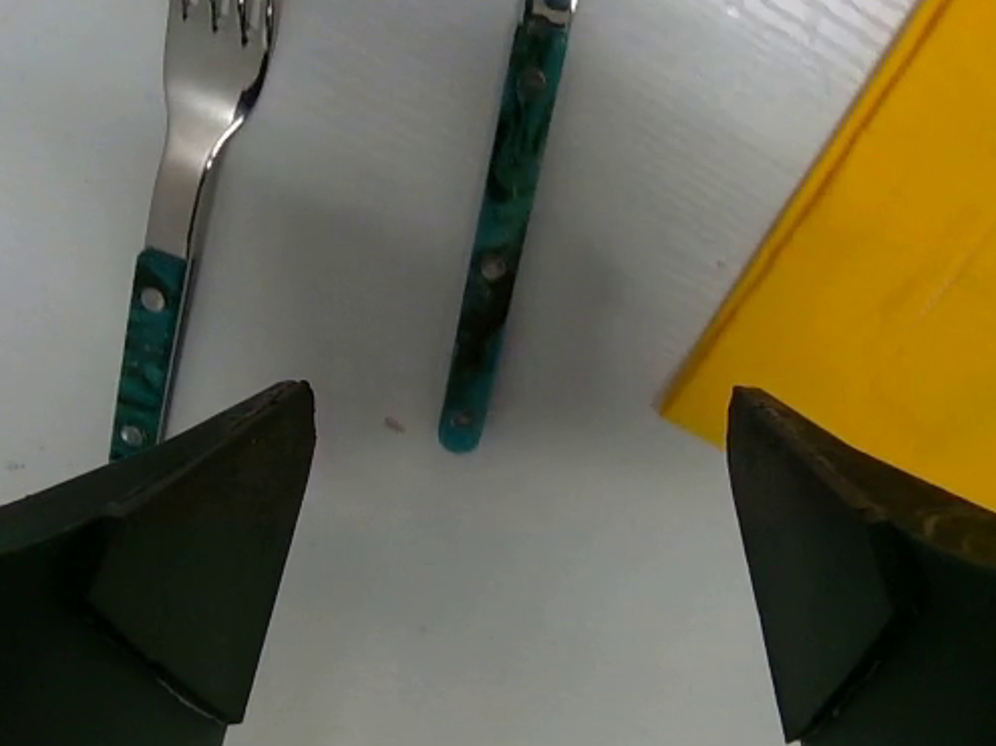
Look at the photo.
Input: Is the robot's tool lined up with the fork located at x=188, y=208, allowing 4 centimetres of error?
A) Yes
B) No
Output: B
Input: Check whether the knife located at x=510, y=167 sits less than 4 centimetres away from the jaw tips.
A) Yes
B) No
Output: B
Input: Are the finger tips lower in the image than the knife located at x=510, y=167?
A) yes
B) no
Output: A
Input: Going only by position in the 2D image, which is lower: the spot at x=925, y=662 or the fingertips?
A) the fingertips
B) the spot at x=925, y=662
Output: B
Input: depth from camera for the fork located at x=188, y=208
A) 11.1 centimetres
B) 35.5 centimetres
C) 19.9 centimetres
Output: C
